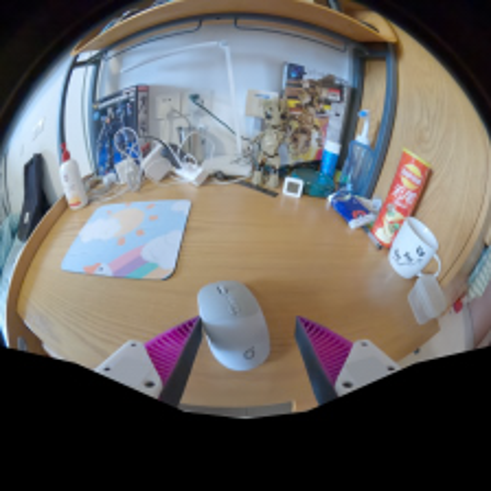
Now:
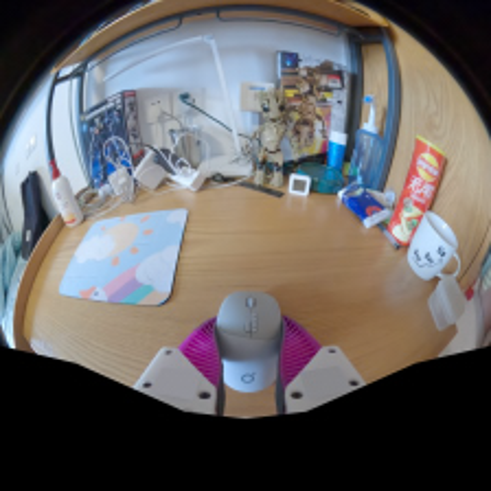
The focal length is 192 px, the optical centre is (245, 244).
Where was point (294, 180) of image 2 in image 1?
[289, 183]
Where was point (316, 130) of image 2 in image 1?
[313, 139]
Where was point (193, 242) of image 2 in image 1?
[195, 229]
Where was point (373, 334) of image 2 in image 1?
[353, 317]
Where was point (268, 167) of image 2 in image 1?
[266, 169]
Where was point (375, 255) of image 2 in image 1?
[358, 252]
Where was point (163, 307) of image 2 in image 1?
[167, 282]
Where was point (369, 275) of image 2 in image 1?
[351, 267]
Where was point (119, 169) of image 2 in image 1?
[126, 159]
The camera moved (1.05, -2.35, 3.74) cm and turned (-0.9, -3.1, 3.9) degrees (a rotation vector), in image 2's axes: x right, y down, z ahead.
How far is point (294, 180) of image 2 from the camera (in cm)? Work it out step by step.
In image 1: (289, 183)
Lens distortion: small
Corrected for the turn = (289, 183) rotated by (0.9, 3.1, -3.9) degrees = (296, 176)
Disparity in y = 176 - 180 = -4 px, too small to triangulate
Depth: about 38.3 cm
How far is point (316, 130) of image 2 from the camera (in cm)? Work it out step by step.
In image 1: (313, 139)
Lens distortion: too large to triangulate
Depth: about 42.4 cm
